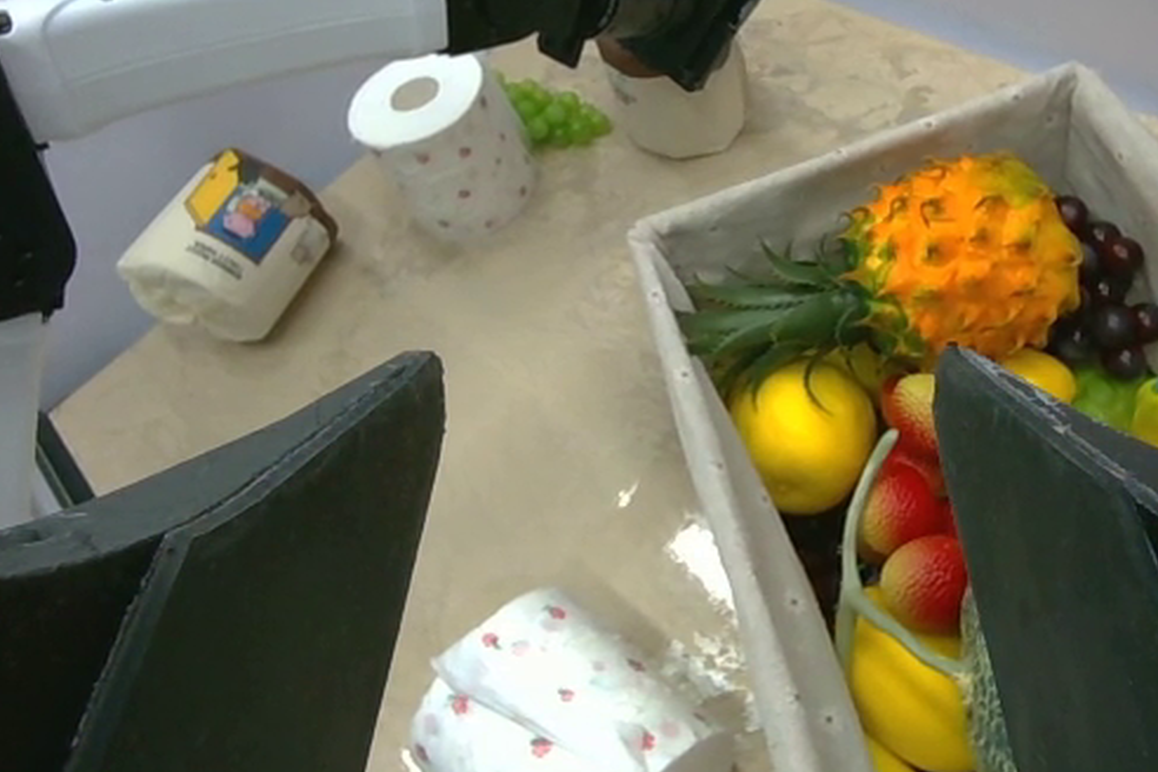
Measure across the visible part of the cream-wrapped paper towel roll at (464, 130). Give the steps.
Real size ≈ 10.5 cm
Endpoints: (395, 182), (507, 99)
Size in the image = √((507 - 395)² + (182 - 99)²) = 139 px
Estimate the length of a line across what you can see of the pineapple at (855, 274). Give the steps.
Real size ≈ 18.4 cm
Endpoints: (692, 297), (1079, 244)
Size in the image = √((1079 - 692)² + (297 - 244)²) = 391 px
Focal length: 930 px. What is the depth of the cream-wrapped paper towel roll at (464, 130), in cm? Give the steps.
Depth = focal length · real size / size in the image = 930 · 10.5 / 139 = 70.3 cm
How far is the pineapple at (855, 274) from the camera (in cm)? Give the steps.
Depth = focal length · real size / size in the image = 930 · 18.4 / 391 = 43.8 cm
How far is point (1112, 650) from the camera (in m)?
0.084
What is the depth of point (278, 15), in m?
0.398
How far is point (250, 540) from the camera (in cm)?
8.5
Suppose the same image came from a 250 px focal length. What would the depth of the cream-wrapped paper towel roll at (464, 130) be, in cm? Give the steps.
Depth = focal length · real size / size in the image = 250 · 10.5 / 139 = 18.9 cm
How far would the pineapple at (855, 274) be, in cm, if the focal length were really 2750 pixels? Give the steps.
Depth = focal length · real size / size in the image = 2750 · 18.4 / 391 = 129.4 cm
